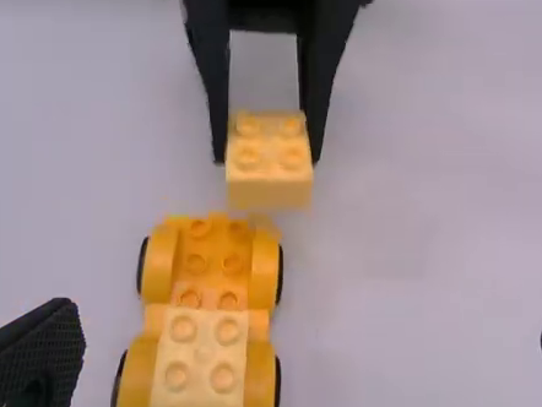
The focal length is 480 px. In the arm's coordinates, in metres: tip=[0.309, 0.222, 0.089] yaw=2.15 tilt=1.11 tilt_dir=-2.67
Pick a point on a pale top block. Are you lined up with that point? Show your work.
Pale top block: pixel (200, 367)
Going straight down, the gripper lands at: (259, 403)
Error right in the image ≈ -0.022 m
Error up in the image ≈ 0.010 m
Image right, in the arm's axes = (cos(yaw), sin(yaw)) = (cos(2.15), sin(2.15)) = (-0.547, 0.837)
Image up, in the arm's axes = (-sin(yaw), cos(yaw)) = (-0.837, -0.547)
Move = error right × image right + error up × image up = -0.022 × (-0.547, 0.837) + 0.010 × (-0.837, -0.547) = (0.004, -0.024) m
Goal = tip + move = (0.309, 0.222) + (0.004, -0.024) = (0.313, 0.198) m
Length of the move = √(0.004² + (-0.024)²) = 0.024 m
Lined up (within 0.02 m)? 0.024 ≥ 0.02, so no
